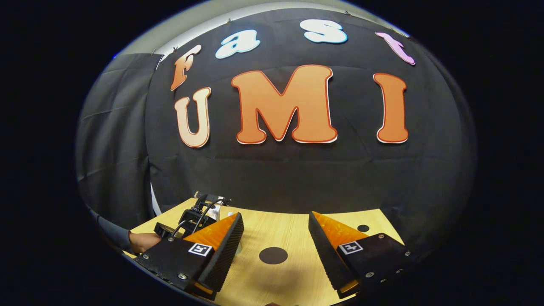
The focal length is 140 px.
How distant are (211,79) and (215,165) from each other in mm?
480

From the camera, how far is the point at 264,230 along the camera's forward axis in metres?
0.514

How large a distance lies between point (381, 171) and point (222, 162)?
0.704m

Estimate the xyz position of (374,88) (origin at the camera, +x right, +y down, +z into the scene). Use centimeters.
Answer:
(36.2, -27.6, 32.6)

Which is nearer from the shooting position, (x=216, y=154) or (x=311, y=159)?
(x=311, y=159)

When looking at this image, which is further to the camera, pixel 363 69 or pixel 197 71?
pixel 197 71

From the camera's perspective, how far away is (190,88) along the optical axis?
21.90 inches

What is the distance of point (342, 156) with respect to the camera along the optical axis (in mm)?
451

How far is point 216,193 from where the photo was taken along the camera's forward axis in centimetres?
71.1

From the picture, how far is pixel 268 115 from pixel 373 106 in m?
0.390

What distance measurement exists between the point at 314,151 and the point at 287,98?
235 mm

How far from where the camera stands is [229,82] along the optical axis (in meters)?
0.479

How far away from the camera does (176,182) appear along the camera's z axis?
76.8 cm

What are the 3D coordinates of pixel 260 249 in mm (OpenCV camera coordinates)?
(-45, 385, 392)

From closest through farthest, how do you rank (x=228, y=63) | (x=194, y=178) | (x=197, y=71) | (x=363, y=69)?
(x=363, y=69) < (x=228, y=63) < (x=197, y=71) < (x=194, y=178)

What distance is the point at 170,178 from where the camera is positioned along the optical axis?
759 millimetres

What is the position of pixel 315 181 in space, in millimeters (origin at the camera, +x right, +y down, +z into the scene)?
(172, 111, 516)

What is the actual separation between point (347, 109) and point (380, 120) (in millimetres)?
139

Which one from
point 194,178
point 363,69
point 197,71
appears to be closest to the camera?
point 363,69

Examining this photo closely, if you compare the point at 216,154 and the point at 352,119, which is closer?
the point at 352,119

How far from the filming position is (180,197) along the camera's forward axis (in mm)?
785

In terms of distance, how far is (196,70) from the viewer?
515mm

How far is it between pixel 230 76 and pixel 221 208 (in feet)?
2.517
